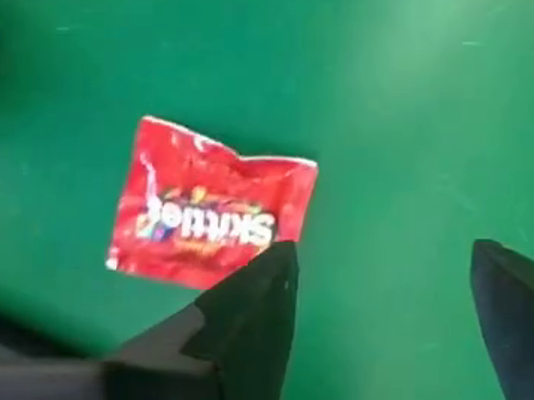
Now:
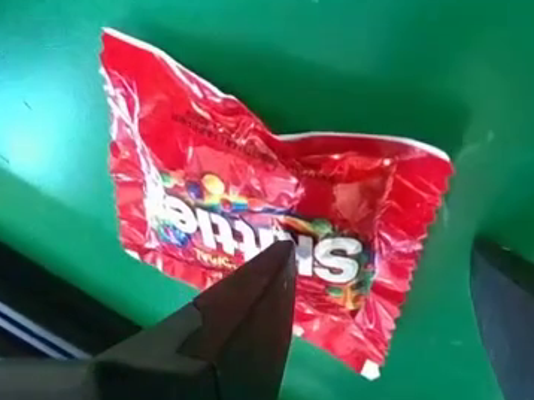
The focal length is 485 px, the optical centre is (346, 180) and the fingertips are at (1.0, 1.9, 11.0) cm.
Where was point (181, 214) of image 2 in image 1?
[172, 214]
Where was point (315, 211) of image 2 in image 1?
[254, 199]
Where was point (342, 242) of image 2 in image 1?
[265, 217]
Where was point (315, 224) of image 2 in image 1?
[253, 207]
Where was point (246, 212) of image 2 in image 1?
[217, 204]
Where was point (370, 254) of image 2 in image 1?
[277, 223]
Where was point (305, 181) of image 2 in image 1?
[251, 183]
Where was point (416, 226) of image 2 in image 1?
[301, 203]
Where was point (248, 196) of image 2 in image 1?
[219, 194]
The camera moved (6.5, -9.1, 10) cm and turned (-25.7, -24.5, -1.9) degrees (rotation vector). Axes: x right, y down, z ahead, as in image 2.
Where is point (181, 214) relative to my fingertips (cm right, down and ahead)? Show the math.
In image 1: (172, 214)
Lens distortion: small
Without the rotation = (172, 214) rotated by (25.7, 24.5, 1.9) degrees = (388, -14)
Shift in y = -14 - 214 = -228 px
Pixels from centre = -14 - 180 = -194 px
Depth = (focal length · move down - pixels from centre · move ahead) / shift = (485 · (-9.1) - (-194) · 10) / (-228) = (-4413.5 - (-1940)) / (-228) = -2473.5 / (-228) = 10.8 cm
Right of the camera = (x - centre x) · depth / focal length = (181 - 346) · 10.8 / 485 = -3.7 cm
Down from the camera = (y - centre y) · depth / focal length = (214 - 180) · 10.8 / 485 = 0.8 cm
Offset = (right, down, depth) - fingertips = (-3.7, 0.8, 10.8) - (1.0, 1.9, 11.0) = (-4.7, -1.1, -0.2) cm
Is that point where the fingertips would close? maybe
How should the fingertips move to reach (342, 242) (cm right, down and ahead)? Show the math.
In image 1: (265, 217)
Lens distortion: small
Without the rotation = (265, 217) rotated by (25.7, 24.5, 1.9) degrees = (484, -14)
Shift in y = -14 - 242 = -256 px
Pixels from centre = -14 - 180 = -194 px
Depth = (focal length · move down - pixels from centre · move ahead) / shift = (485 · (-9.1) - (-194) · 10) / (-256) = (-4413.5 - (-1940)) / (-256) = -2473.5 / (-256) = 9.7 cm
Right of the camera = (x - centre x) · depth / focal length = (342 - 346) · 9.7 / 485 = -0.1 cm
Down from the camera = (y - centre y) · depth / focal length = (242 - 180) · 9.7 / 485 = 1.2 cm
Offset = (right, down, depth) - fingertips = (-0.1, 1.2, 9.7) - (1.0, 1.9, 11.0) = (-1.1, -0.7, -1.3) cm
Is that point where the fingertips would close? maybe
